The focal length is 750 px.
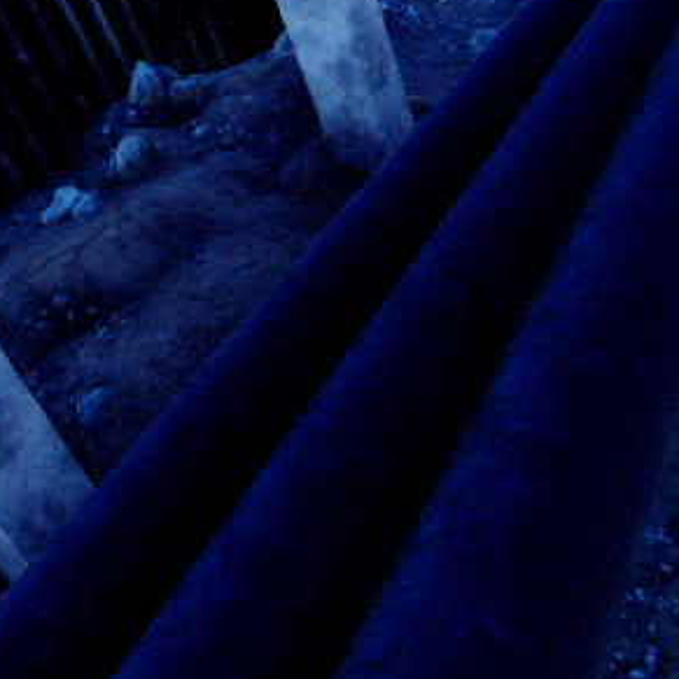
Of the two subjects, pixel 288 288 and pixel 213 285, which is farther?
pixel 213 285

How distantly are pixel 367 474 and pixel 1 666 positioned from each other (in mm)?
1626

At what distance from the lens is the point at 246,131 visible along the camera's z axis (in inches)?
329

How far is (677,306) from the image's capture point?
344cm

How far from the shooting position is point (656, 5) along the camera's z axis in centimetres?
653

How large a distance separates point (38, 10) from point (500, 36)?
5.71 metres

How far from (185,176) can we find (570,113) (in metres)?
3.81

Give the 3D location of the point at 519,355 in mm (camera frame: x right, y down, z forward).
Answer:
(710, 68, 3328)

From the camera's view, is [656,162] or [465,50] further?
[465,50]

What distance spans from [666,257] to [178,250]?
14.5ft

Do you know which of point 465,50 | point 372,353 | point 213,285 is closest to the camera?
point 372,353

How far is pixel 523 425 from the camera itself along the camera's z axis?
2901 millimetres

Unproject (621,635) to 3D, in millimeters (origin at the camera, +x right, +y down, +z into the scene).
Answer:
(1409, 1544, 4254)

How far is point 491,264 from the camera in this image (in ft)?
13.4

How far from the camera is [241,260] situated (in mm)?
6736

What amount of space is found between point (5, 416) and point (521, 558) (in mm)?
2809

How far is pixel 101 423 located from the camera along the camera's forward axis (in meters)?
5.42

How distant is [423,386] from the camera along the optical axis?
3453mm

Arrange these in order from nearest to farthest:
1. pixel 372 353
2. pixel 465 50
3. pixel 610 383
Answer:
pixel 610 383
pixel 372 353
pixel 465 50

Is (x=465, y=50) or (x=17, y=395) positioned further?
(x=465, y=50)

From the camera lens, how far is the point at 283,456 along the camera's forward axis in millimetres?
3197

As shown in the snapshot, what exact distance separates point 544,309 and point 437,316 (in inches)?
18.9

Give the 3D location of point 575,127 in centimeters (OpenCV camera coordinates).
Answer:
(142, -134, 510)
